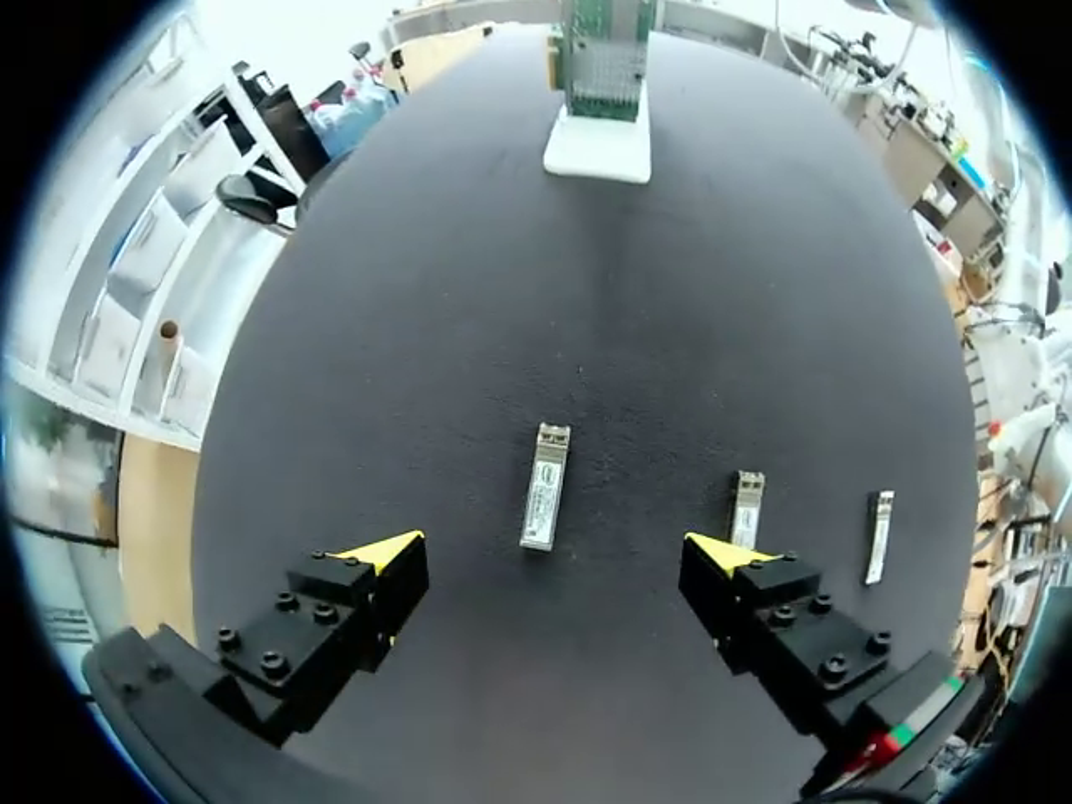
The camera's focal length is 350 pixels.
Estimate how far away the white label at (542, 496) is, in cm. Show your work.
True size ≈ 3.6 cm
Endpoints: (536, 541), (547, 461)
Apparent size = √((547 − 536)² + (541 − 461)²) = 81 px
Distance = focal length × true size / apparent size = 350 × 3.6 / 81 = 15.6 cm
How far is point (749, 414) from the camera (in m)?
0.161
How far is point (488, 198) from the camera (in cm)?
21.3
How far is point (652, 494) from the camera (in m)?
0.153
